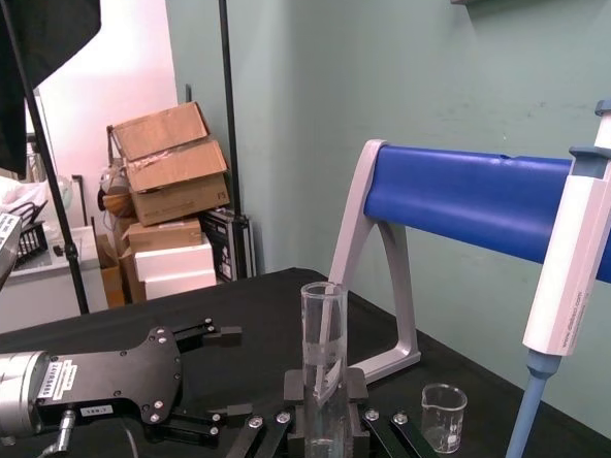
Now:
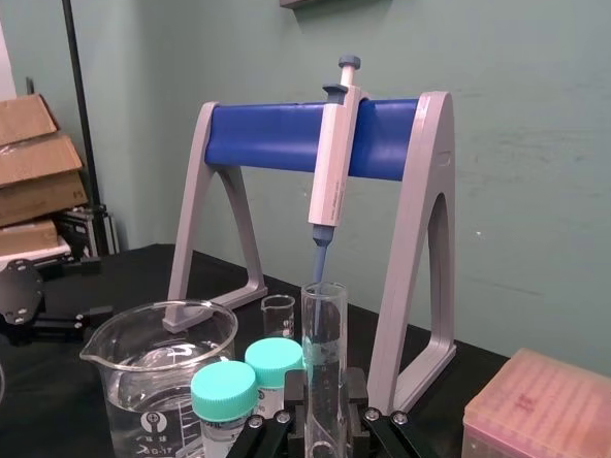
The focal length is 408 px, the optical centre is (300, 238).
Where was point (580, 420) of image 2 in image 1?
out of view
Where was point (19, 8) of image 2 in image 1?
[184, 23]
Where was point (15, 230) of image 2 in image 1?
[168, 228]
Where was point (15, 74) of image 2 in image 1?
[178, 83]
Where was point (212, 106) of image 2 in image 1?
[377, 146]
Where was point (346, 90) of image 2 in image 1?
out of view
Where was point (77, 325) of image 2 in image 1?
[213, 430]
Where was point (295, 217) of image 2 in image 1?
[447, 246]
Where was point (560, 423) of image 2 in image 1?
out of view
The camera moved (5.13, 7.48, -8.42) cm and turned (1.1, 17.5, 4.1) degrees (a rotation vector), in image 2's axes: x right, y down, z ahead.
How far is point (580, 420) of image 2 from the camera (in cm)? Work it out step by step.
Same point in image 1: out of view, so can't triangulate
Estimated depth ≈ 28.0 cm
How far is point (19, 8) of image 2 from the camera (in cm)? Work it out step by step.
Same point in image 1: (184, 23)
Lens distortion: small
With the camera's turn undone = (184, 23) rotated by (-1.1, -17.5, -4.1) degrees = (15, 15)
Disparity in y = 15 − 8 = 7 px, too small to triangulate
Estimated depth ≈ 192.7 cm
